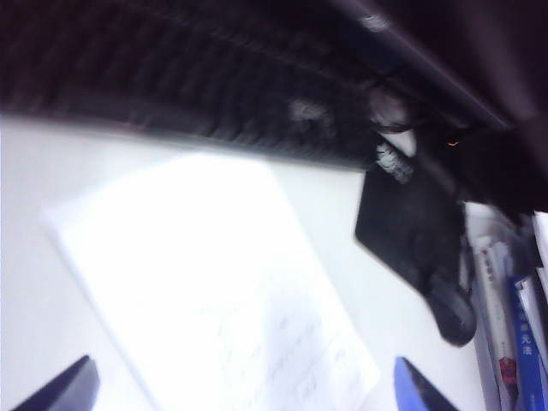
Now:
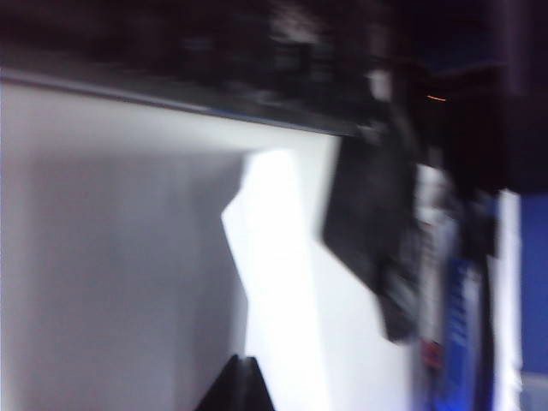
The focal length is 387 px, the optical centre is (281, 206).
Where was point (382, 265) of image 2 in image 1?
[428, 274]
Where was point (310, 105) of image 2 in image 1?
[326, 147]
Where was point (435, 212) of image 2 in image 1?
[488, 240]
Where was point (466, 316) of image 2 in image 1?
[530, 326]
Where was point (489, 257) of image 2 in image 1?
[538, 268]
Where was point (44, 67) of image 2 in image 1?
[193, 133]
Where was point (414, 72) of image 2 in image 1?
[437, 128]
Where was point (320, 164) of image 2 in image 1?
[353, 192]
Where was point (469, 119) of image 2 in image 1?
[496, 156]
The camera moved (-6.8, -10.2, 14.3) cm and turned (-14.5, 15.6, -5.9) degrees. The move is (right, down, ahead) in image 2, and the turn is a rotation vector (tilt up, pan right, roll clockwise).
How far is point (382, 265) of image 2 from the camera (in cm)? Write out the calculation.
In image 1: (428, 274)
Lens distortion: small
Without the rotation = (428, 274) rotated by (14.5, -15.6, 5.9) degrees = (312, 182)
Shift in y = 182 - 265 = -83 px
Pixels from centre = 182 - 206 = -24 px
Depth = (focal length * move down - pixels from centre * move ahead) / shift = (387 * (-10.2) - (-24) * 14.3) / (-83) = (-3947.4 - (-343.2)) / (-83) = -3604.2 / (-83) = 43.4 cm
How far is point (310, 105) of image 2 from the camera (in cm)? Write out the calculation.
In image 1: (326, 147)
Lens distortion: small
Without the rotation = (326, 147) rotated by (14.5, -15.6, 5.9) degrees = (231, 39)
Shift in x = 231 - 310 = -79 px
Pixels from centre = 231 - 281 = -50 px
Depth = (focal length * move right - pixels from centre * move ahead) / shift = (387 * (-6.8) - (-50) * 14.3) / (-79) = (-2631.6 - (-715)) / (-79) = -1916.6 / (-79) = 24.3 cm
